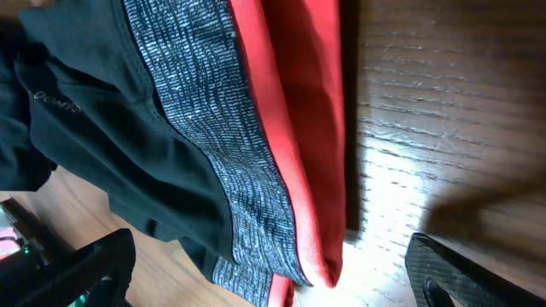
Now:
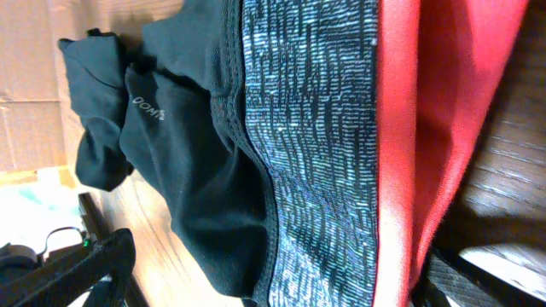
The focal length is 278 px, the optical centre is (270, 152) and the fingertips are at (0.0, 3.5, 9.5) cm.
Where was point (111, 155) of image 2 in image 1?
[24, 155]
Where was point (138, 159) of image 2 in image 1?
[58, 154]
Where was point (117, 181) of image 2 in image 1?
[41, 179]
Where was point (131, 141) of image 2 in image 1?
[45, 138]
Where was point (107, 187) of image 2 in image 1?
[31, 187]
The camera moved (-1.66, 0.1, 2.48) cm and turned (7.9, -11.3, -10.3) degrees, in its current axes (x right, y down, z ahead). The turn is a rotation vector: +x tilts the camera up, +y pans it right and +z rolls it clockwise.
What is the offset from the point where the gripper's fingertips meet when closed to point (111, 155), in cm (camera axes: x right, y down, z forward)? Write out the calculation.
Same point in image 1: (24, 155)
Lens distortion: small
Corrected for the turn = (24, 155) rotated by (-7.9, 11.3, 10.3) degrees = (108, 157)
Disparity in x = 108 − 111 = -3 px, too small to triangulate
Depth by eye ≈ 25.1 cm
Right of the camera = (x − centre x) × depth / focal length = (111 − 270) × 25.1 / 278 = -14.4 cm
Down from the camera = (y − centre y) × depth / focal length = (155 − 152) × 25.1 / 278 = 0.3 cm
Offset = (right, down, depth) − fingertips = (-14.4, 0.3, 25.1) − (0.0, 3.5, 9.5) = (-14.4, -3.2, 15.6) cm
Between the fingers? no
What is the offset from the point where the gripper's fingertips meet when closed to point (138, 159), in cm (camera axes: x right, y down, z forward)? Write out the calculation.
Same point in image 1: (58, 154)
Lens distortion: small
Corrected for the turn = (58, 154) rotated by (-7.9, 11.3, 10.3) degrees = (133, 161)
Disparity in x = 133 − 138 = -5 px, too small to triangulate
Depth by eye ≈ 20.4 cm
Right of the camera = (x − centre x) × depth / focal length = (138 − 270) × 20.4 / 278 = -9.7 cm
Down from the camera = (y − centre y) × depth / focal length = (159 − 152) × 20.4 / 278 = 0.5 cm
Offset = (right, down, depth) − fingertips = (-9.7, 0.5, 20.4) − (0.0, 3.5, 9.5) = (-9.7, -3.0, 10.9) cm
Between the fingers? no
